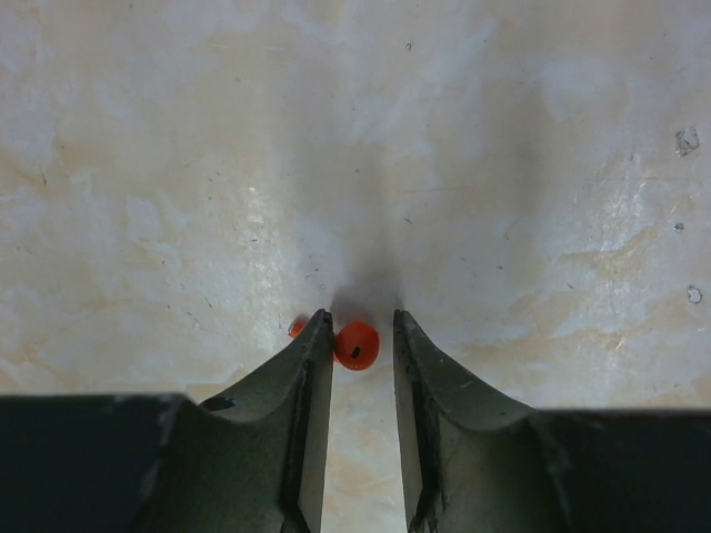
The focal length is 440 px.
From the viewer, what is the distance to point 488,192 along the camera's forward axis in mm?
134

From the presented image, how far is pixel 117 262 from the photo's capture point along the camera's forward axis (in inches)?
6.48

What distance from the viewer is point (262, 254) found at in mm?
153

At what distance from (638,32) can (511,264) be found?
71 millimetres

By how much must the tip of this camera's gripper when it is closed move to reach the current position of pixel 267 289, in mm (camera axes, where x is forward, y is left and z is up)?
(8, 35, 11)

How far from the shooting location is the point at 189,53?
5.38 inches

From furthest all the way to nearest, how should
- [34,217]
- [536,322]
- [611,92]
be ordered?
1. [34,217]
2. [536,322]
3. [611,92]

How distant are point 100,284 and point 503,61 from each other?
0.164 m

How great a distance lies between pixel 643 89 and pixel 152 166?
6.08 inches

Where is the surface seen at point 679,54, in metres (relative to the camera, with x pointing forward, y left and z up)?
(0.115, -0.085, 0.057)

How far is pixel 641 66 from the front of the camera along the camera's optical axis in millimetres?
117

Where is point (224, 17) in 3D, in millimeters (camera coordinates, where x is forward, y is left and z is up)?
(132, 42, 77)

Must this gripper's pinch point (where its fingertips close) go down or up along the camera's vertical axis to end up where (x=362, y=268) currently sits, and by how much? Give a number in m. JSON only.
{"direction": "up", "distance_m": 0.019}

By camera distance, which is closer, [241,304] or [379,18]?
[379,18]

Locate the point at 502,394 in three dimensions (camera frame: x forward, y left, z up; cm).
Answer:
(8.0, -2.6, -2.4)

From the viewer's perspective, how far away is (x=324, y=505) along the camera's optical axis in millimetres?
183

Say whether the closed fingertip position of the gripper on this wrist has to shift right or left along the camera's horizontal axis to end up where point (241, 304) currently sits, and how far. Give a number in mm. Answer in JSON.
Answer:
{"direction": "left", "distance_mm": 45}

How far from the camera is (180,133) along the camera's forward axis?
145 mm

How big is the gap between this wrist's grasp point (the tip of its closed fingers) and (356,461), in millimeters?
63

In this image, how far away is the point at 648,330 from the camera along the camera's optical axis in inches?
5.42

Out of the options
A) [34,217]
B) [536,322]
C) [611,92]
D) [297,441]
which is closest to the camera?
[297,441]

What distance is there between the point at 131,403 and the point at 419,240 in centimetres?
11.4

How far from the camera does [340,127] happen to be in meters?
0.135

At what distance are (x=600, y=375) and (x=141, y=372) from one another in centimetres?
17.5

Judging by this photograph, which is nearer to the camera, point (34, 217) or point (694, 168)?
point (694, 168)

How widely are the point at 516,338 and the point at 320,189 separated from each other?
0.270 feet

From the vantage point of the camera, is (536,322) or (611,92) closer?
(611,92)
